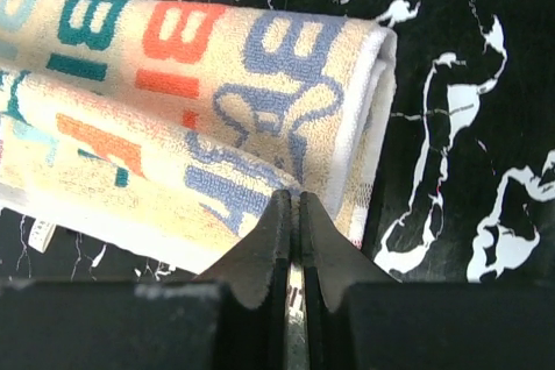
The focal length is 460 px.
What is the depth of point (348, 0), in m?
0.20
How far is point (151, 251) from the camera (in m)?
0.23
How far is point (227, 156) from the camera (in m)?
0.16
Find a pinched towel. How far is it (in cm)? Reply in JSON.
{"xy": [158, 121], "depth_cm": 16.5}
